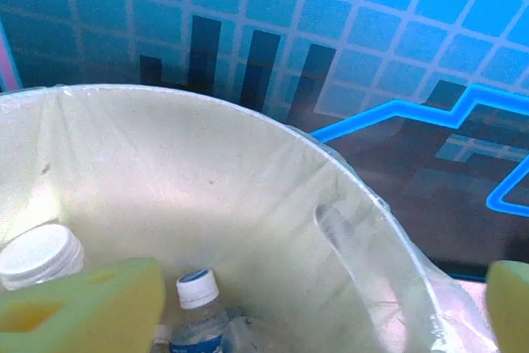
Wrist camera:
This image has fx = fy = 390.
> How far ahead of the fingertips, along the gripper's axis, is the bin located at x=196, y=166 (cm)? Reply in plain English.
Roughly 14.5 centimetres ahead of the tips.
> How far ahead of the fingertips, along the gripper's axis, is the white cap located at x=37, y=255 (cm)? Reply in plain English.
Roughly 9.7 centimetres ahead of the tips.
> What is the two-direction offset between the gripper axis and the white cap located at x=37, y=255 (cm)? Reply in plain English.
Shift 16.4 centimetres to the left and 9.0 centimetres down.
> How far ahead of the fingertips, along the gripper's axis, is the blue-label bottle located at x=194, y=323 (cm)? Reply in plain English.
Roughly 13.3 centimetres ahead of the tips.
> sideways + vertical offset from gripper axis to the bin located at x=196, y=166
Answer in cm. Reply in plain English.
The sideways and vertical offset from the gripper's axis to the bin located at x=196, y=166 is 8.1 centimetres to the left and 5.8 centimetres down.
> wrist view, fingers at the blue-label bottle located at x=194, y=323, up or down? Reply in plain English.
I'd say down.
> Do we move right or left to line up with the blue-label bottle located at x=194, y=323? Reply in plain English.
Left for the blue-label bottle located at x=194, y=323.
